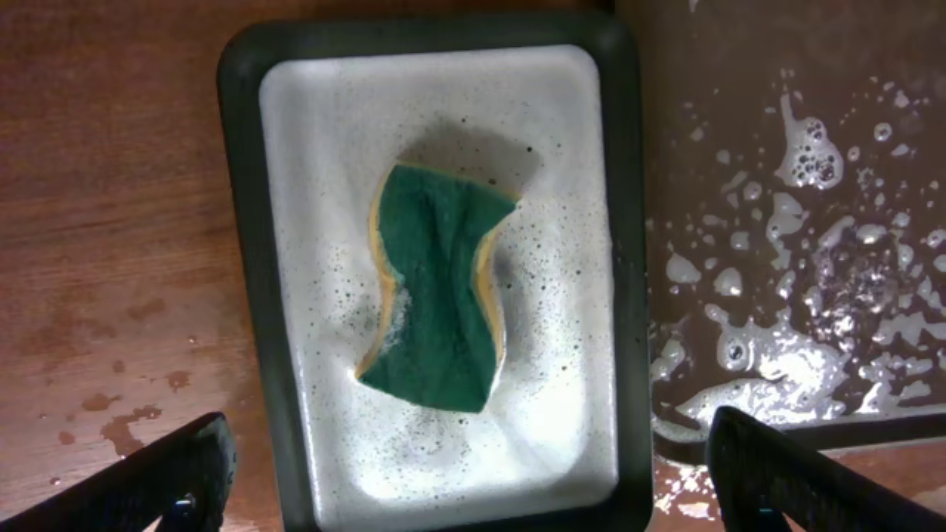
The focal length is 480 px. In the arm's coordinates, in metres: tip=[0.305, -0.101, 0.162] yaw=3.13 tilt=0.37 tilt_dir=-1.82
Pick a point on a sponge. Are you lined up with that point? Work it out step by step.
Sponge: at (438, 213)
Where the gripper would land: (446, 307)
Gap right in the image ≈ -0.005 m
Gap up in the image ≈ 0.047 m
Image right, in the arm's axes = (cos(yaw), sin(yaw)) = (cos(3.13), sin(3.13)) = (-1.000, 0.012)
Image up, in the arm's axes = (-sin(yaw), cos(yaw)) = (-0.012, -1.000)
Move = gap right * image right + gap up * image up = -0.005 * (-1.000, 0.012) + 0.047 * (-0.012, -1.000) = (0.004, -0.047) m
New position = tip + move = (0.305, -0.101) + (0.004, -0.047) = (0.309, -0.148) m
Length of the move = sqrt(0.004^2 + (-0.047)^2) = 0.047 m
Lined up (within 0.02 m)? 0.047 >= 0.02, so no
